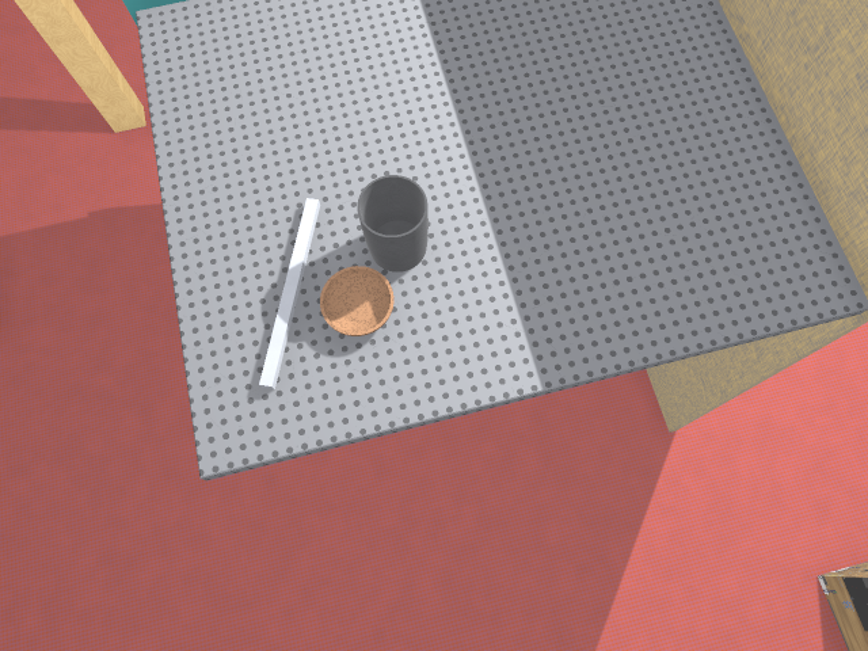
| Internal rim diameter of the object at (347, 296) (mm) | 96 millimeters |
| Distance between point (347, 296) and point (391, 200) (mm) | 153 millimeters |
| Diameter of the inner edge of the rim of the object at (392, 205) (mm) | 88 millimeters |
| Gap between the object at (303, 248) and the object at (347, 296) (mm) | 40 millimeters |
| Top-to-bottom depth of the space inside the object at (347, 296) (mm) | 24 millimeters |
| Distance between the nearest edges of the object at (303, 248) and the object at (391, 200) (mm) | 86 millimeters |
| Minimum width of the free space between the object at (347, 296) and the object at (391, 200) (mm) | 15 millimeters |
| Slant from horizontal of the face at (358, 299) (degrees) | 0° |
